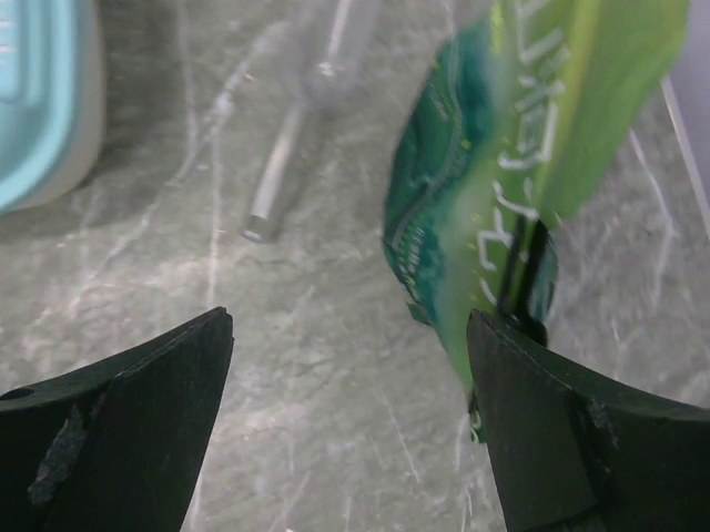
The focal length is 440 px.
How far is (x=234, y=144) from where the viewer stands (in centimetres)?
36.0

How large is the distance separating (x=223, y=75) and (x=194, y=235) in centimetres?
13.5

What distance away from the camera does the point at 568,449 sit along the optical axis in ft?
0.240

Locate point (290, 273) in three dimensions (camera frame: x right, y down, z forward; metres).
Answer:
(-0.061, 0.008, 0.362)

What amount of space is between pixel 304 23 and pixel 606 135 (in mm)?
258

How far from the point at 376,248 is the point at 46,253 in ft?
0.889

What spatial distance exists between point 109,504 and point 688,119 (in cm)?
48.2

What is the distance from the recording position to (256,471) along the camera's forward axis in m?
0.361

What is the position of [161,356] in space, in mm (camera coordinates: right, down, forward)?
(-46, 21, 98)

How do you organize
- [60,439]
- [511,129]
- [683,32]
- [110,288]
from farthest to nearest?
[110,288]
[683,32]
[511,129]
[60,439]

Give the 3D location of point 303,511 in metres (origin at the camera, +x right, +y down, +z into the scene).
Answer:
(-0.050, 0.208, 0.363)

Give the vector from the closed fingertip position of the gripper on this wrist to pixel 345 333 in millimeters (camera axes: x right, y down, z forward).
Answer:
(-9, 39, 215)

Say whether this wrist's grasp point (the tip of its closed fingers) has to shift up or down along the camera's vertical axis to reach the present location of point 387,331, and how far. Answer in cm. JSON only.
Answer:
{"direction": "down", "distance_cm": 3.9}

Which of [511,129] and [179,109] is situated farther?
[179,109]

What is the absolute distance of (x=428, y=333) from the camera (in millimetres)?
368

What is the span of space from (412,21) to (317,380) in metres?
0.313

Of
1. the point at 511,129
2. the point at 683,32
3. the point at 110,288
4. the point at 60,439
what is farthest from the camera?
the point at 110,288

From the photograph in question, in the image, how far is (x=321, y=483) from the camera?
36.4 cm

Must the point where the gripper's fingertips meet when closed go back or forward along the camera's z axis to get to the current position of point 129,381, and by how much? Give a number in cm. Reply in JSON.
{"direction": "back", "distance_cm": 6.5}

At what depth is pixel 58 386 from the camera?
0.080m

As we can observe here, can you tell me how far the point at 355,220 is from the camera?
36.5 cm

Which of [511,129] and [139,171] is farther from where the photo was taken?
[139,171]

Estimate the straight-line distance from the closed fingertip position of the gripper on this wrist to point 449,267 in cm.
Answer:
9.3

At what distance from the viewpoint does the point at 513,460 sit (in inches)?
3.98

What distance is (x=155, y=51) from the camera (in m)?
0.357

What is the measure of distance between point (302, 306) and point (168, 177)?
0.502 ft

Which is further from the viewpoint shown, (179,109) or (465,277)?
(179,109)
